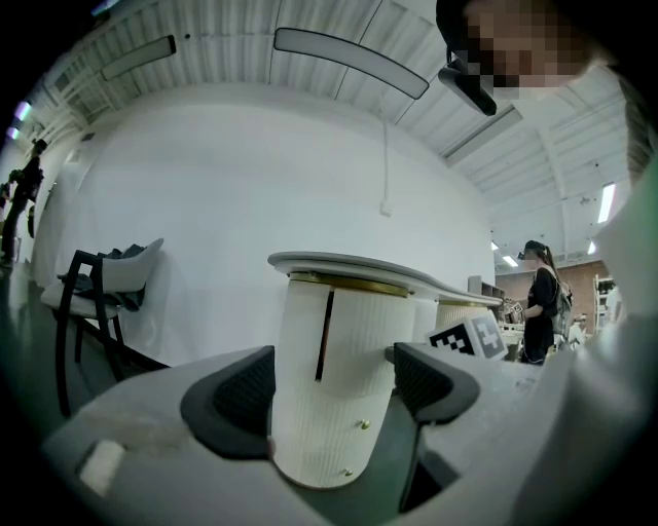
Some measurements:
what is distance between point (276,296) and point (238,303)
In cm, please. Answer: Best guess: 19.5 cm.
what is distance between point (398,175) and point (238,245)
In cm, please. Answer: Best guess: 130.0 cm.
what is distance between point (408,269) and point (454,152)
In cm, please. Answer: Best guess: 222.6 cm.
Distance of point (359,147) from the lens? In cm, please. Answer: Around 106.0 cm.
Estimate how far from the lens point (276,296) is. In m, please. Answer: Maybe 0.748 m.
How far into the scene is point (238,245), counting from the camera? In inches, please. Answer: 28.4 in, roughly.
